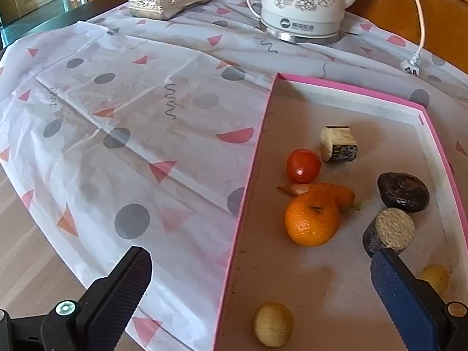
### In a copy of this image mirrored left-to-right, is the tomato at column 304, row 164 to the left or right of the dark round fruit at column 403, row 191?
right

### Panning which way, left or right, would be a mistake if you want the dark round fruit at column 403, row 191 centred in the shot?
left

